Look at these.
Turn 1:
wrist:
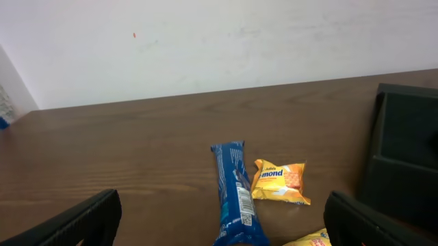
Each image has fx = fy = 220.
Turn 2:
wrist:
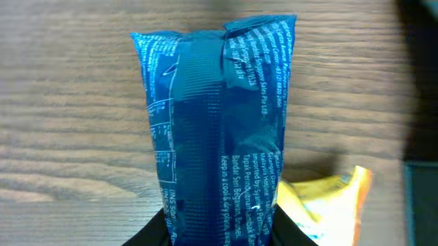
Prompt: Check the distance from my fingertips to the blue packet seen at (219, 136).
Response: I estimate 0.046 meters.

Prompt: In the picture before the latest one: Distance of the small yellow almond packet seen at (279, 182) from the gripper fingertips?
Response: About 0.201 meters from the small yellow almond packet seen at (279, 182).

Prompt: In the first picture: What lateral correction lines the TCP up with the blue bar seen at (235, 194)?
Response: Best guess: 0.017 meters right.

